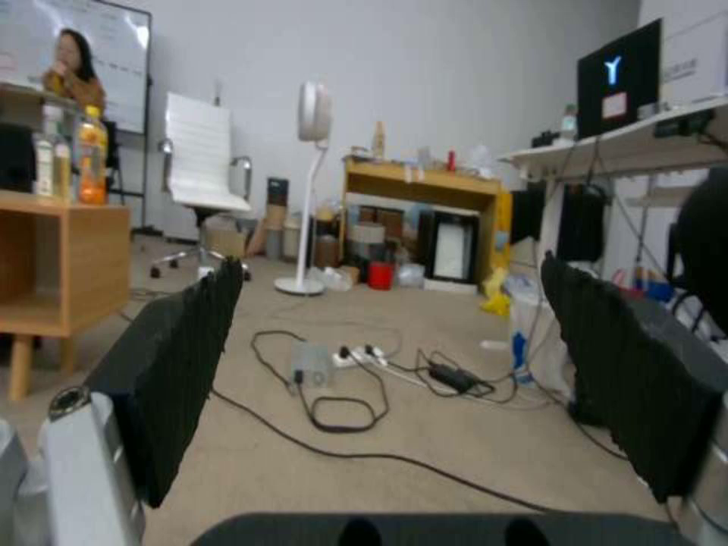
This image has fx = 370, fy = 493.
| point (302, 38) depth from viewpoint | 380.4 centimeters. |
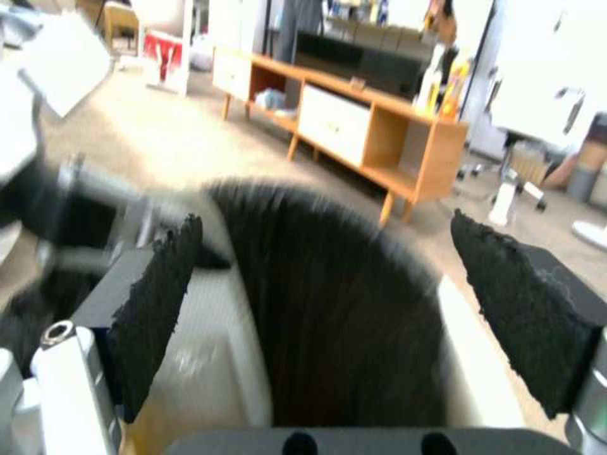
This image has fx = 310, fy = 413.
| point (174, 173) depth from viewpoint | 129.4 centimeters. |
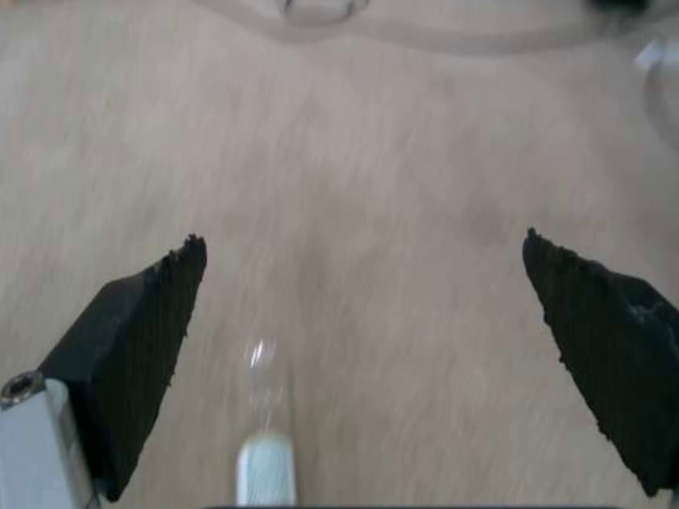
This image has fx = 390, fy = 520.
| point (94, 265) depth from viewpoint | 48.7 centimeters. |
